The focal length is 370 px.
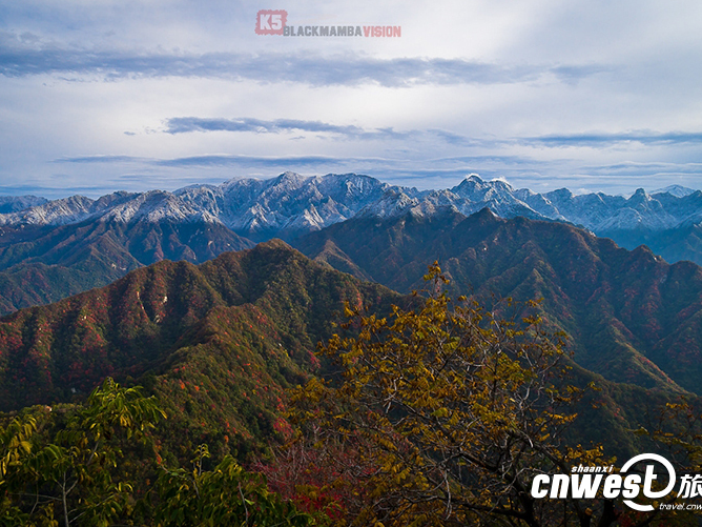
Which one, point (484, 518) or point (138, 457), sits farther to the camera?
point (138, 457)

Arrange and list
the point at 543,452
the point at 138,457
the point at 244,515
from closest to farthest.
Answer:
the point at 244,515 < the point at 543,452 < the point at 138,457

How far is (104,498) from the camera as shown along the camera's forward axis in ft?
33.9

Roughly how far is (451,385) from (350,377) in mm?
3558

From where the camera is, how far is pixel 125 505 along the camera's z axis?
34.1ft

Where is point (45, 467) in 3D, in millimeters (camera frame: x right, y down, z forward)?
(-7980, 5424, 9342)

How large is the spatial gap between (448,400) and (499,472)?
2787 mm

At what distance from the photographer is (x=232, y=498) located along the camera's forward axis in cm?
902

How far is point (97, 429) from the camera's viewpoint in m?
9.46

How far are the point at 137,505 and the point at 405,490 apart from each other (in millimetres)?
8285

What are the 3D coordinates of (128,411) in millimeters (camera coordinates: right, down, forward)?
(-6079, 4151, 9889)

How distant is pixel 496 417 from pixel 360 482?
6.36 meters

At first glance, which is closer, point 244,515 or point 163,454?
point 244,515

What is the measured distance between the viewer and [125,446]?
7053cm

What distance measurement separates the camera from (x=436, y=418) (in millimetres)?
13245

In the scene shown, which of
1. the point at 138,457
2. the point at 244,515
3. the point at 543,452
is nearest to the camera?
the point at 244,515

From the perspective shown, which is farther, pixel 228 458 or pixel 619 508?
pixel 619 508

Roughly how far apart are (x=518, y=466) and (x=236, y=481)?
449 inches

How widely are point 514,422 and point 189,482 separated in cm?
1018

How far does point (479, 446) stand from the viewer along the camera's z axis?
1552 centimetres

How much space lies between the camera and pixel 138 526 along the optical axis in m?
9.67

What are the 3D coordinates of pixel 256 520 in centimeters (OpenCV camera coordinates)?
(-236, 649, 915)

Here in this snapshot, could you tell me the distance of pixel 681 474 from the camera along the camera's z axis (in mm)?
15593
